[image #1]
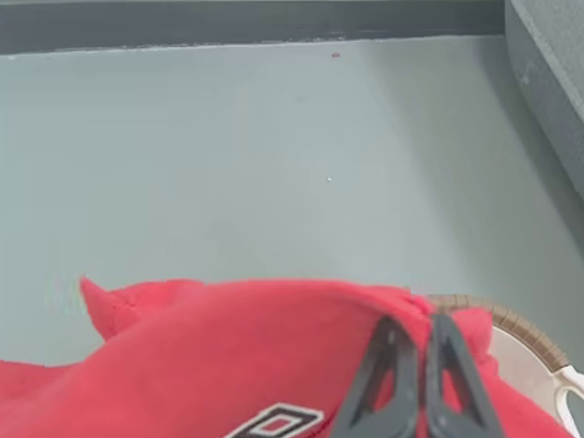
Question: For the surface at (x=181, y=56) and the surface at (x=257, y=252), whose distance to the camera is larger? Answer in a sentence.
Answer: Between the surface at (x=257, y=252) and the surface at (x=181, y=56), the one that lies farther from the camera is the surface at (x=181, y=56).

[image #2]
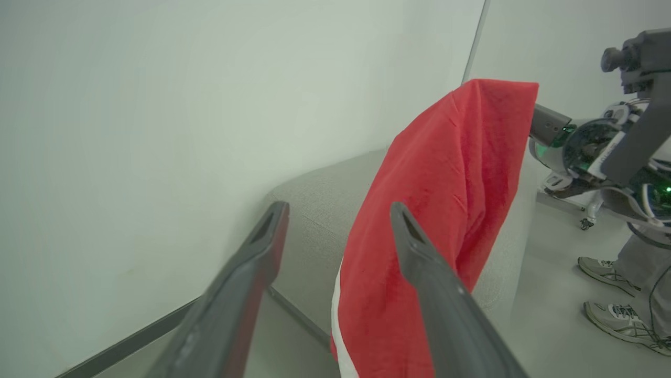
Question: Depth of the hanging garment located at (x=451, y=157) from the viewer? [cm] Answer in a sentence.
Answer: The picture puts the hanging garment located at (x=451, y=157) at a depth of 20.9 centimeters.

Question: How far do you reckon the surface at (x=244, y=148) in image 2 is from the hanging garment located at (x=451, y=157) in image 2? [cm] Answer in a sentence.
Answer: A string stretched from the surface at (x=244, y=148) in image 2 to the hanging garment located at (x=451, y=157) in image 2 would measure 46.8 centimeters.

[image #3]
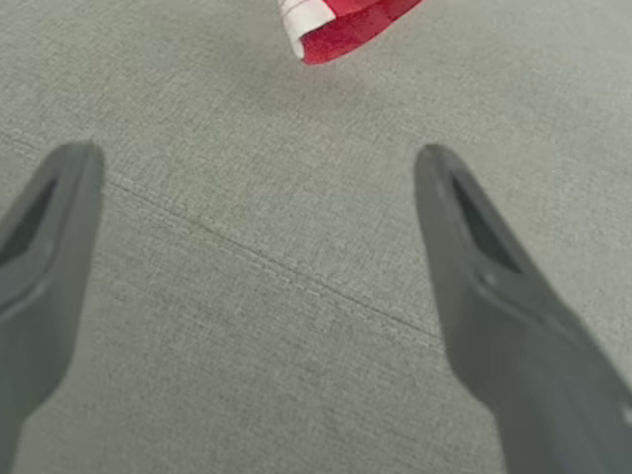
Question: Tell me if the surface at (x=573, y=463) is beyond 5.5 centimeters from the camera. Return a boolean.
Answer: True

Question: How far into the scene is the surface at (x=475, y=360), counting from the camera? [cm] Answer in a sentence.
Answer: The picture puts the surface at (x=475, y=360) at a depth of 11.1 centimeters.

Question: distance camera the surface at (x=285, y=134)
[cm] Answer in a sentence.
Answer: The distance between the lens and the surface at (x=285, y=134) is 36.5 centimeters.

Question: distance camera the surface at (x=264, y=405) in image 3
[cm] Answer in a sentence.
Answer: The picture puts the surface at (x=264, y=405) in image 3 at a depth of 33.7 centimeters.

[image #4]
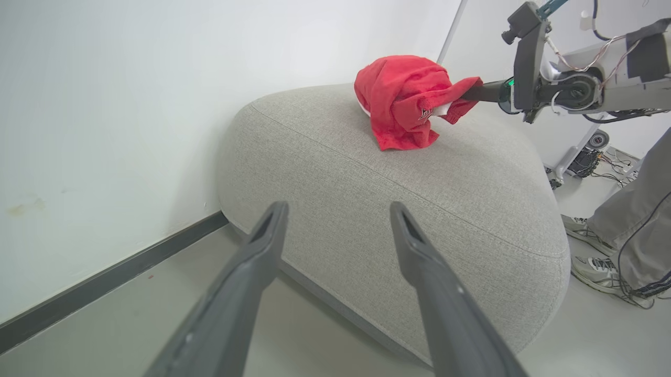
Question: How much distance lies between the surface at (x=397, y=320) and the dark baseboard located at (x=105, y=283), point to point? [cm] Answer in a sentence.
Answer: The estimated distance from the dark baseboard located at (x=105, y=283) to the surface at (x=397, y=320) is 47.1 centimeters.

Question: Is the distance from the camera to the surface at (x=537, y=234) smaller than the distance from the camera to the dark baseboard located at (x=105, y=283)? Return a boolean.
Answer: True

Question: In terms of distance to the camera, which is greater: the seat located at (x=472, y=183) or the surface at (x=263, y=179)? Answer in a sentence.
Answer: Of the seat located at (x=472, y=183) and the surface at (x=263, y=179), the more remote from the camera is the surface at (x=263, y=179).

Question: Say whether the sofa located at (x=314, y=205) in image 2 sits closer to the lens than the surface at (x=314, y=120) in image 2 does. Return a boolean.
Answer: True

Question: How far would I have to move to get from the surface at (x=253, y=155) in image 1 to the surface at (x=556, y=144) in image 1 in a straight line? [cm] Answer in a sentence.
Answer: The estimated distance from the surface at (x=556, y=144) in image 1 to the surface at (x=253, y=155) in image 1 is 25.7 centimeters.

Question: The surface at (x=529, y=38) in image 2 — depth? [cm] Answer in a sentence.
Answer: The picture puts the surface at (x=529, y=38) in image 2 at a depth of 122.5 centimeters.

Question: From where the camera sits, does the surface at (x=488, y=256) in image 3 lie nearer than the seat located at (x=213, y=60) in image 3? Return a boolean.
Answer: True

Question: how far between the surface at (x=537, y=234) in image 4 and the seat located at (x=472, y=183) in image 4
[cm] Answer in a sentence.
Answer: The 3D distance between the surface at (x=537, y=234) in image 4 and the seat located at (x=472, y=183) in image 4 comes to 9.4 centimeters.

